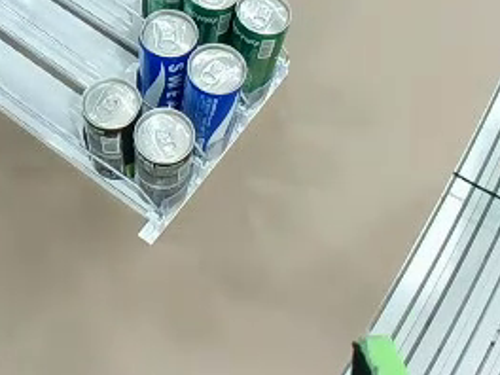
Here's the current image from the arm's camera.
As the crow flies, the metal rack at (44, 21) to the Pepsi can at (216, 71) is 266 mm.
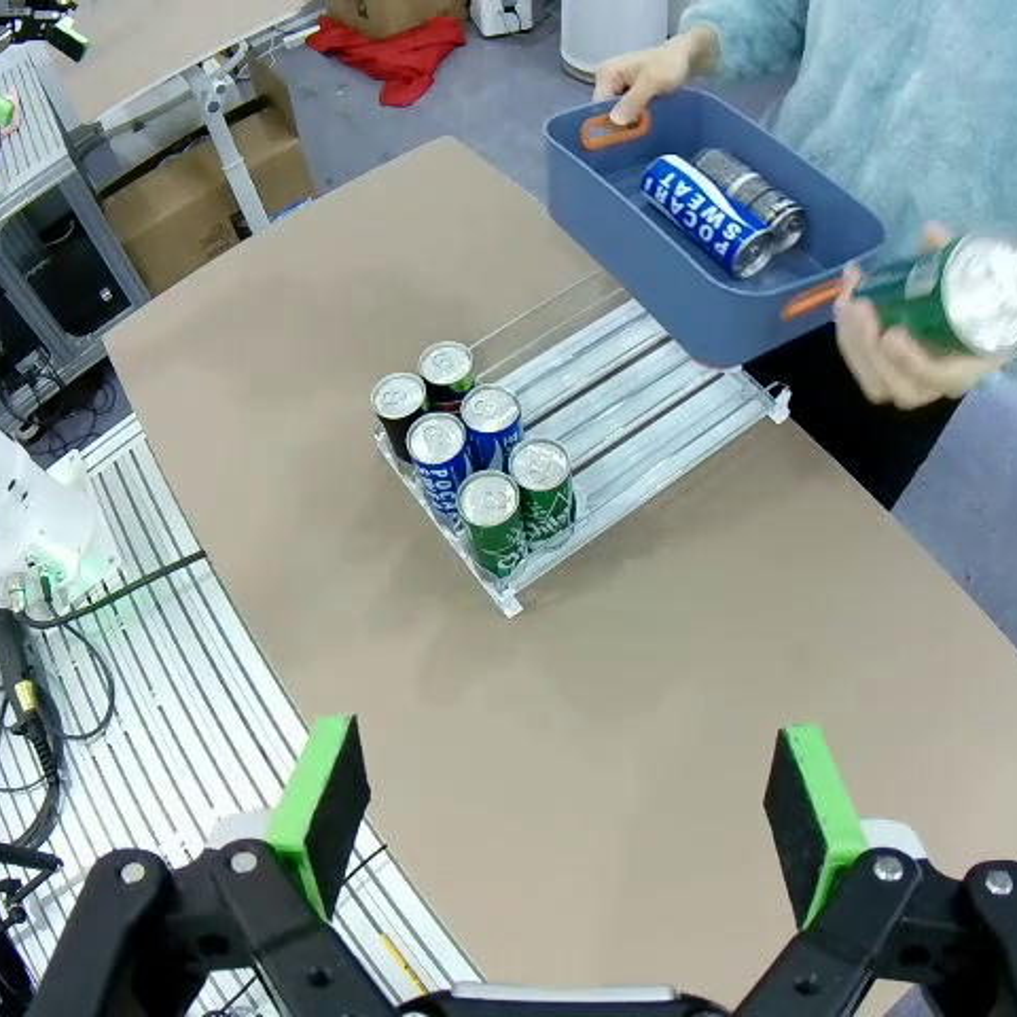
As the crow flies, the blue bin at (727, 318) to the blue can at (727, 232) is 107 mm.
